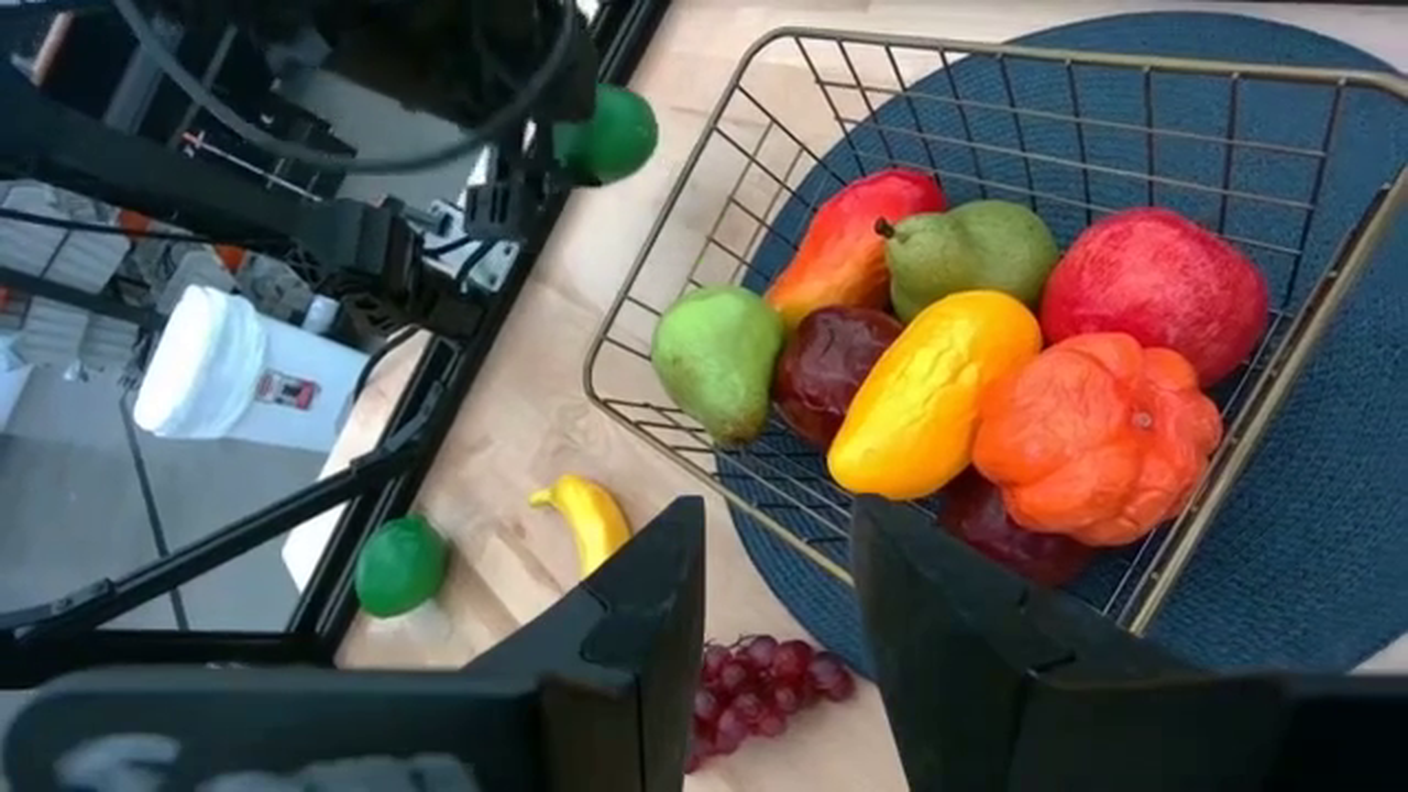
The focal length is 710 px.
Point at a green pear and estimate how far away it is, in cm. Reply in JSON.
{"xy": [716, 344], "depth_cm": 36.4}
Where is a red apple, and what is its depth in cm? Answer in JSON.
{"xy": [1151, 282], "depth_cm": 27.1}
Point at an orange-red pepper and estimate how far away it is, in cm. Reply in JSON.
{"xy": [839, 273], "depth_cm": 39.2}
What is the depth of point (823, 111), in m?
0.50
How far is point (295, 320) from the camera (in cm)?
252.8
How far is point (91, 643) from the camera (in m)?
0.54
